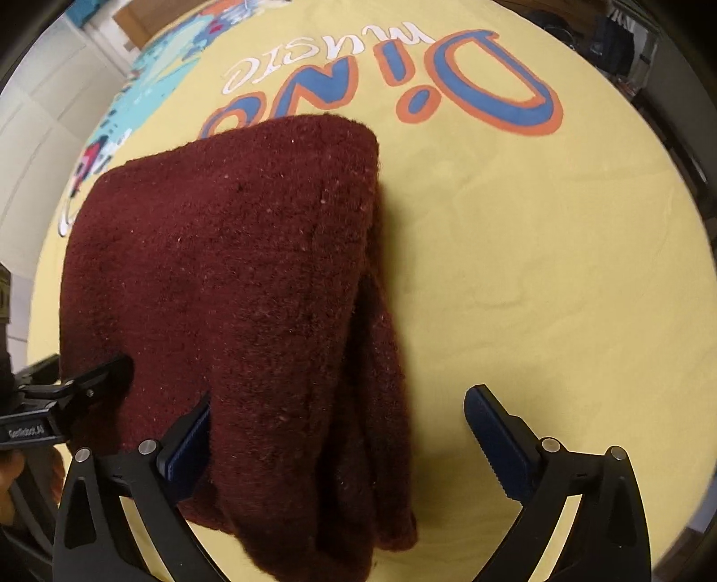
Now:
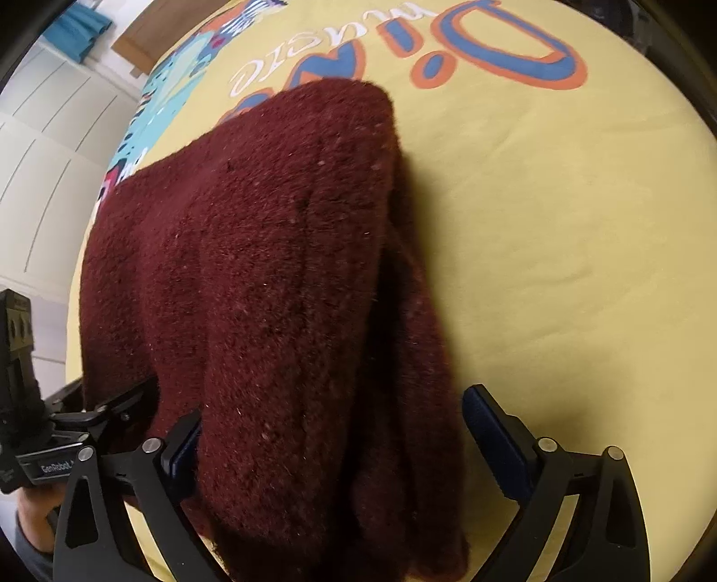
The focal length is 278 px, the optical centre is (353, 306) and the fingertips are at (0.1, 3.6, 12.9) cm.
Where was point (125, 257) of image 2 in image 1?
[106, 245]
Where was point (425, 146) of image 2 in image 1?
[398, 179]
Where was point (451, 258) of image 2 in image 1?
[408, 280]
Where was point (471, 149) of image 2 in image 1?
[439, 186]
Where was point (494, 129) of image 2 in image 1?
[463, 170]
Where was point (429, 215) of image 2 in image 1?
[394, 241]
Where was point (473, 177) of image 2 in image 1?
[436, 212]
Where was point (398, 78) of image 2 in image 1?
[384, 108]
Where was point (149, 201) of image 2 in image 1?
[135, 193]
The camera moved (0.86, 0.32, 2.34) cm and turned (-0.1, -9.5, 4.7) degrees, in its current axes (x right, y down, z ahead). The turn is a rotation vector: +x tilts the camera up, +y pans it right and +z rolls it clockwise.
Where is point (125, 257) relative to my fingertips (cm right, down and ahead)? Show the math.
Same point in image 1: (106, 245)
Lens distortion: too large to triangulate
Depth: about 12.5 cm
Right of the camera: about -13.9 cm
Down from the camera: about -3.0 cm
From the fingertips = (right, down, depth) - fingertips = (-13.9, -3.0, 12.5) - (0.1, 3.6, 12.9) = (-14.0, -6.6, -0.4) cm
Between the fingers? no
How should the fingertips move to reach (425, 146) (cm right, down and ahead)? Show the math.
Same point in image 1: (398, 179)
Lens distortion: too large to triangulate
Depth: about 12.4 cm
Right of the camera: about 3.8 cm
Down from the camera: about -8.4 cm
From the fingertips = (right, down, depth) - fingertips = (3.8, -8.4, 12.4) - (0.1, 3.6, 12.9) = (3.7, -12.0, -0.5) cm
Between the fingers? no
